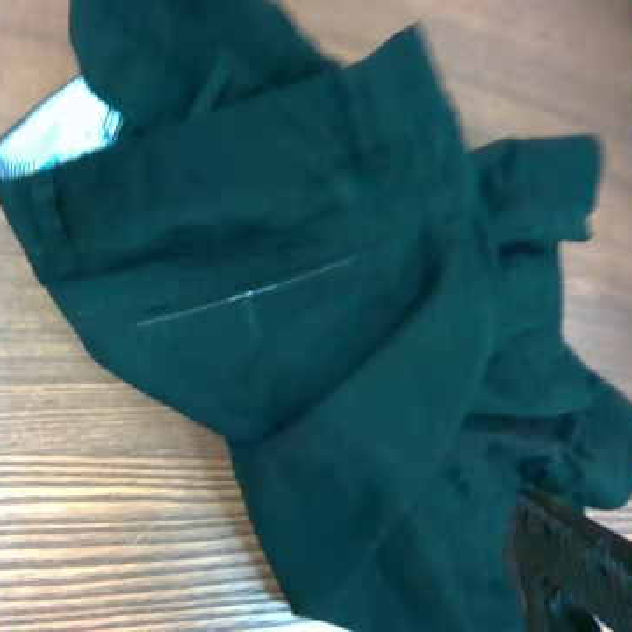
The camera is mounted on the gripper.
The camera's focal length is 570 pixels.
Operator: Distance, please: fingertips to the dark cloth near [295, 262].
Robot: 0.230m in a straight line.
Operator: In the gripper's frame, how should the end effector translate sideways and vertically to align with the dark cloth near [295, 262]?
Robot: You'd move 0.033m right and 0.039m down.
